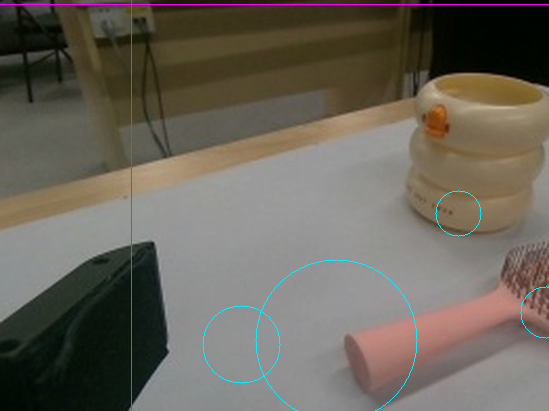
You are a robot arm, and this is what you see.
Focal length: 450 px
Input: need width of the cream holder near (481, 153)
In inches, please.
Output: It's about 3.8 inches across.
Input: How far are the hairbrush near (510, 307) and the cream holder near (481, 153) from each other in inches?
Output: ~4.5 inches
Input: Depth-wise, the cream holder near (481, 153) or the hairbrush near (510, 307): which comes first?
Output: The hairbrush, it seems.
